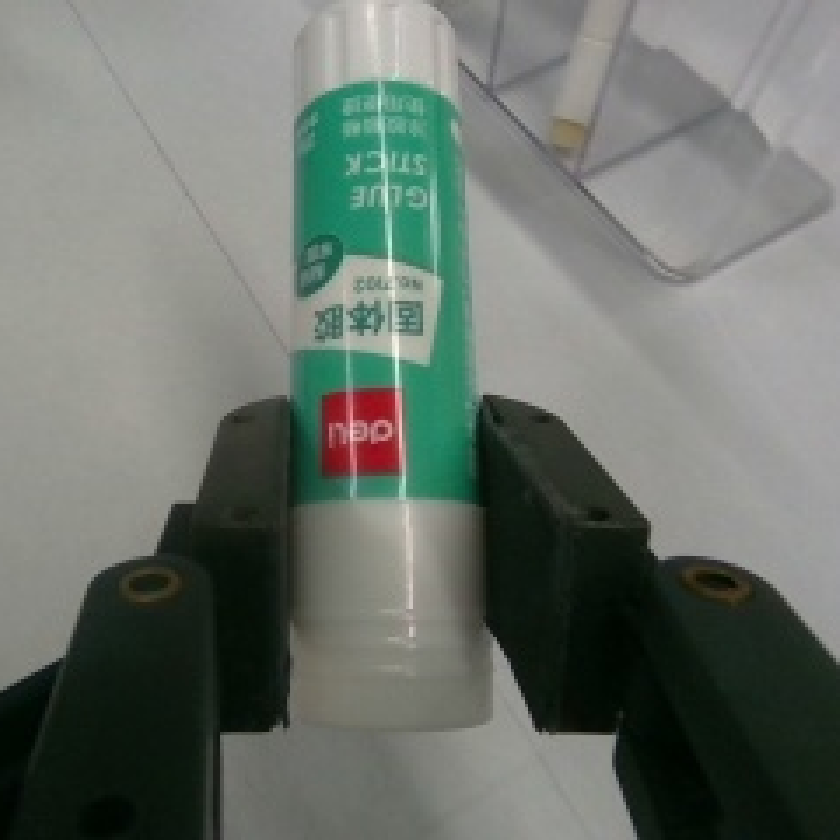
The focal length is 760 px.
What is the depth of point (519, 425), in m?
0.084
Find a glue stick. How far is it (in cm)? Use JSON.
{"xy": [393, 666], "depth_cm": 7.3}
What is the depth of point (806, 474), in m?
0.171
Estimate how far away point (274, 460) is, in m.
0.079
